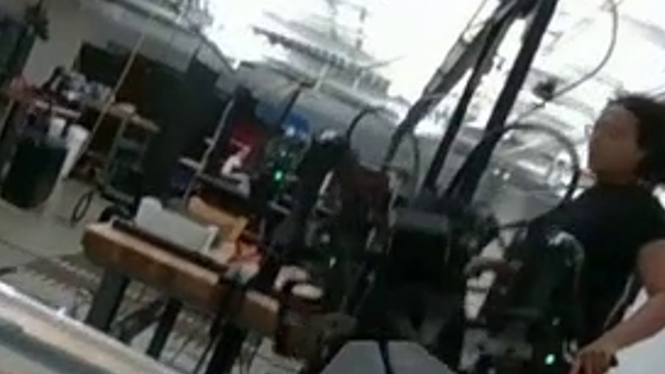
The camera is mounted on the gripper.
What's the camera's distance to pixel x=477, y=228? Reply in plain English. 0.60 metres, roughly.
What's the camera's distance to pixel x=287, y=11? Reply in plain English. 5.65 metres, roughly.
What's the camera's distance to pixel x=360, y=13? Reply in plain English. 5.63 metres, roughly.
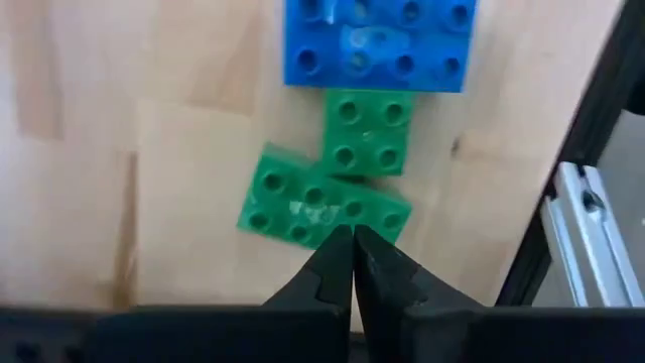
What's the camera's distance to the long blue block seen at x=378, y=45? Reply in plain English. 0.12 metres, roughly.
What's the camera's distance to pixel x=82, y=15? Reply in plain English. 0.12 metres, roughly.
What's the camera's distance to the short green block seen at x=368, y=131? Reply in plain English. 0.13 metres, roughly.
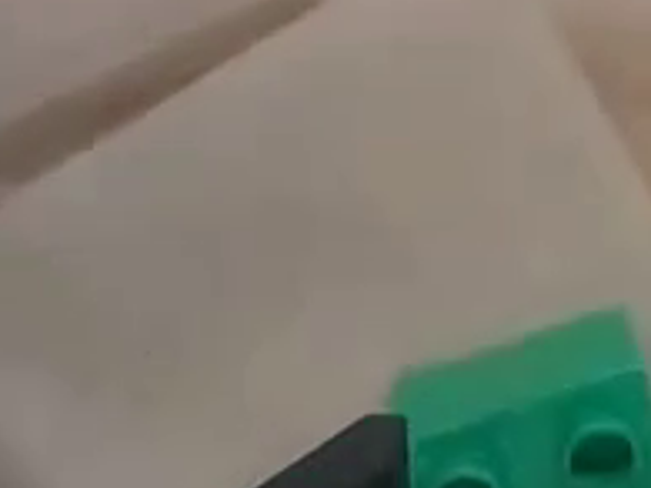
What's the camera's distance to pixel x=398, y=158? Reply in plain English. 0.13 metres, roughly.
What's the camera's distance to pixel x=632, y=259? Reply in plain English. 0.13 metres, roughly.
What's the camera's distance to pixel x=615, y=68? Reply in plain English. 0.13 metres, roughly.
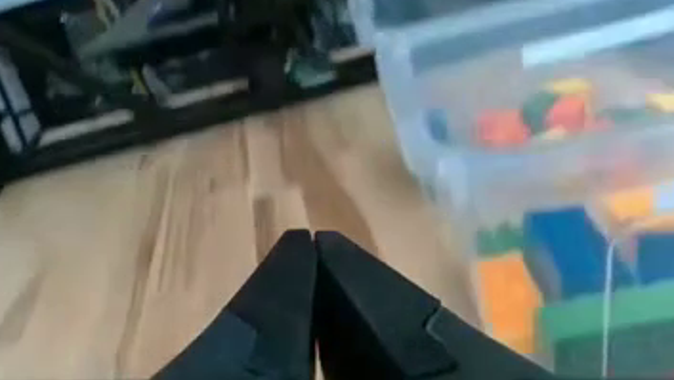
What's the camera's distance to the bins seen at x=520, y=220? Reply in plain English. 0.23 metres, roughly.
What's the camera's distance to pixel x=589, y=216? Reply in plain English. 0.23 metres, roughly.
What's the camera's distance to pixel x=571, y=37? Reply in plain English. 0.36 metres, roughly.
